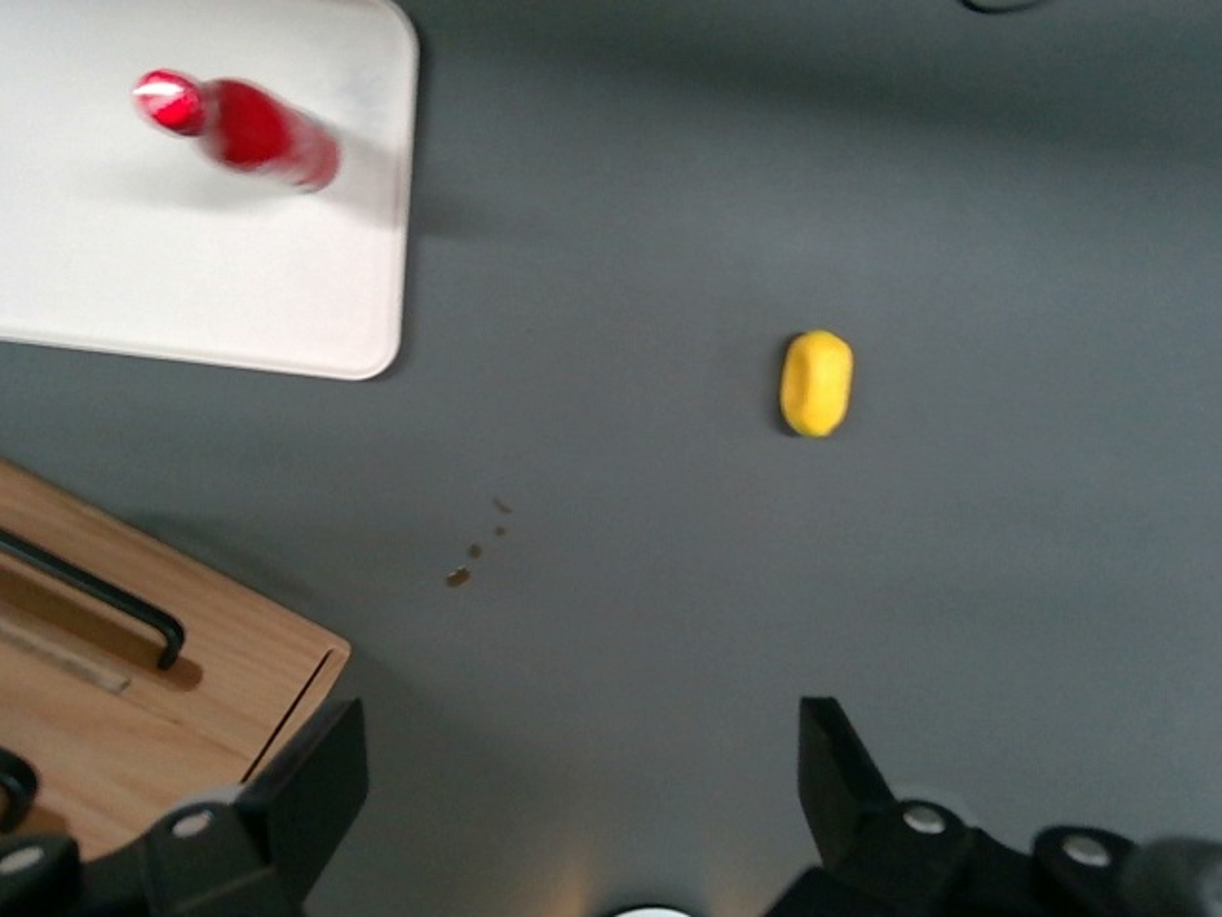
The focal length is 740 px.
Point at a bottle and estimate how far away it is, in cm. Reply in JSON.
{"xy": [243, 128], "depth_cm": 40.1}
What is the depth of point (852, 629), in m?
0.654
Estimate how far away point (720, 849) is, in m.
0.705
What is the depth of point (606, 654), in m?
0.642
